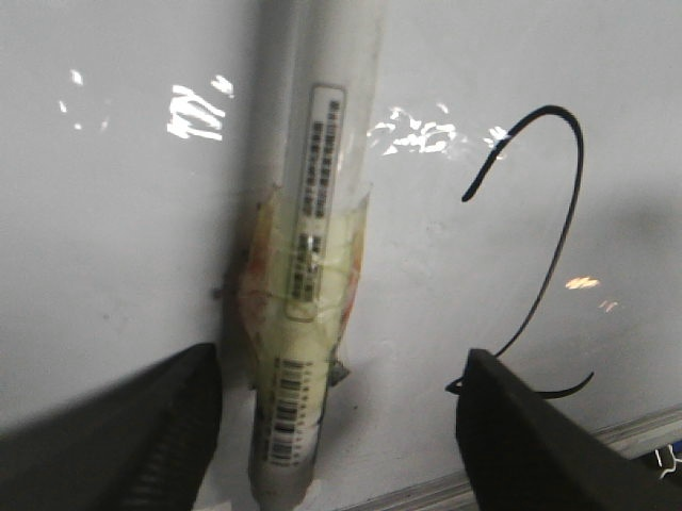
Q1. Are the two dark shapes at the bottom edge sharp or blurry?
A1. They are blurry.

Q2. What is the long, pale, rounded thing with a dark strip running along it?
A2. It looks like a whitish tube-shaped object with a dark strip of markings, though exactly what it is isn't clear.

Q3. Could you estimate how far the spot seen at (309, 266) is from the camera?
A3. 98 mm.

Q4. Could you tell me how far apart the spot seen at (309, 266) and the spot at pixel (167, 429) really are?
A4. 36 mm.

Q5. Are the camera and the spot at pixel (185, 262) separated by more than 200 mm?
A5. No.

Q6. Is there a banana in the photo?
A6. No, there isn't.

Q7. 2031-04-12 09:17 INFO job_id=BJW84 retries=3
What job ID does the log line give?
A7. The job ID in the log line is BJW84.

